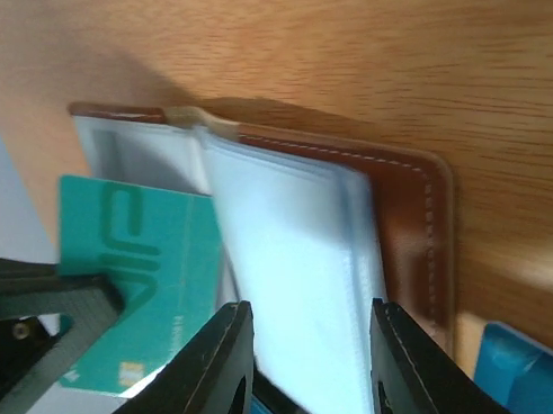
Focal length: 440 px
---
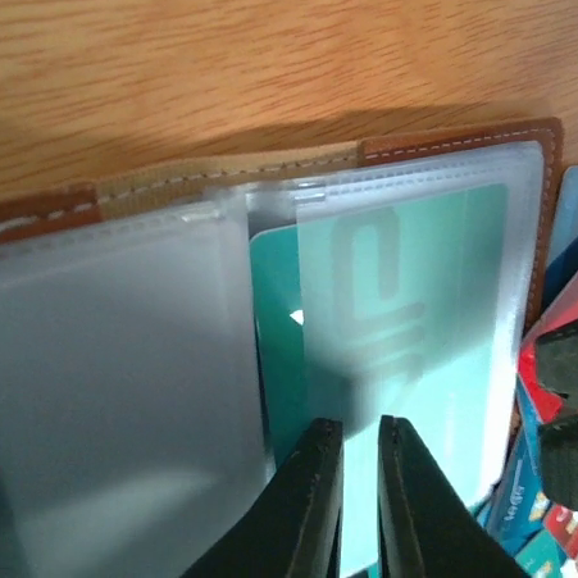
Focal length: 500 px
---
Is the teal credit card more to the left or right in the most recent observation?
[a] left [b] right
b

